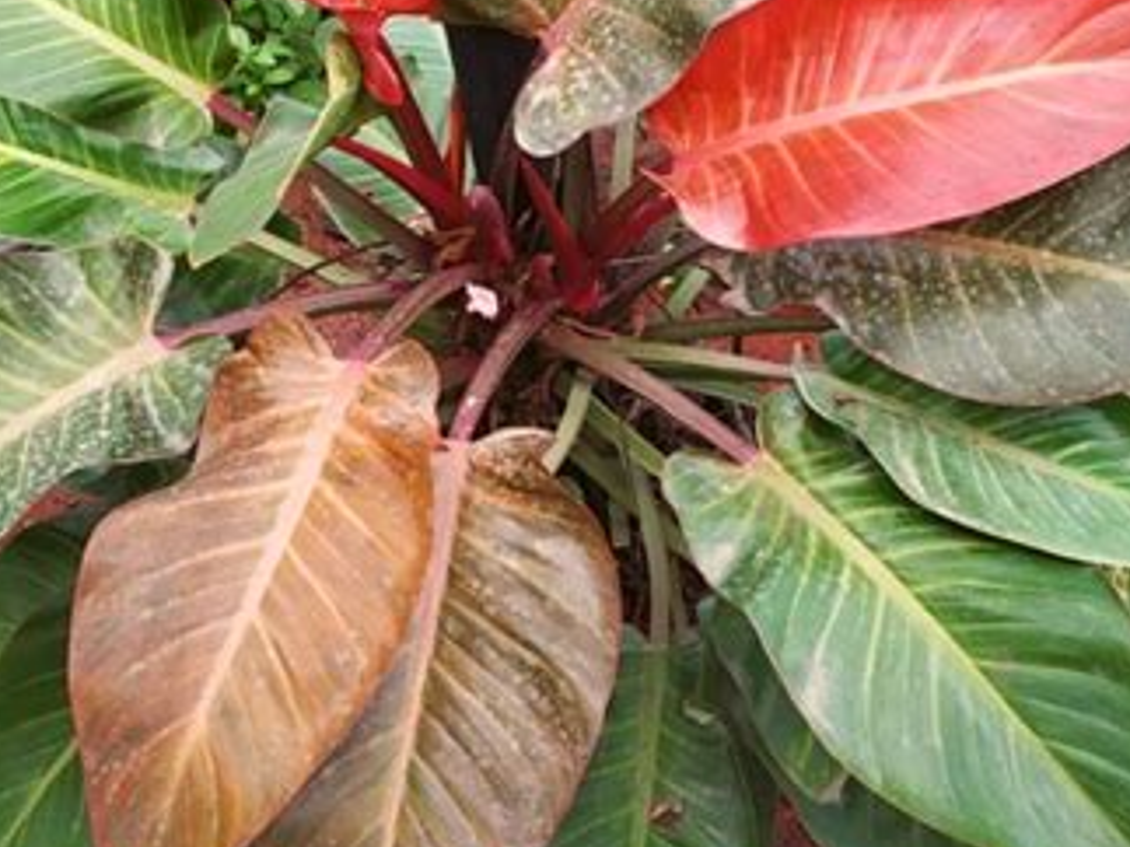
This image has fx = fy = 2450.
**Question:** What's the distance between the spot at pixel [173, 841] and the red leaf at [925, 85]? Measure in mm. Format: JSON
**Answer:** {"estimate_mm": 486}

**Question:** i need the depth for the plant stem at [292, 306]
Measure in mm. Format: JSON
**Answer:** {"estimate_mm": 1294}

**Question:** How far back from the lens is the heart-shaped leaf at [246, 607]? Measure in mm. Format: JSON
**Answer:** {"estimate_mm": 1076}

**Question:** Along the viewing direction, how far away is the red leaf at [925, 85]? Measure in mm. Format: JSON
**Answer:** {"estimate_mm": 1145}

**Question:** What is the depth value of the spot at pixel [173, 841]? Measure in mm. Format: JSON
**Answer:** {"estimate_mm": 1022}

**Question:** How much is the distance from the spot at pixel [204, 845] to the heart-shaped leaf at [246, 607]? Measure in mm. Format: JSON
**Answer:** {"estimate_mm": 109}

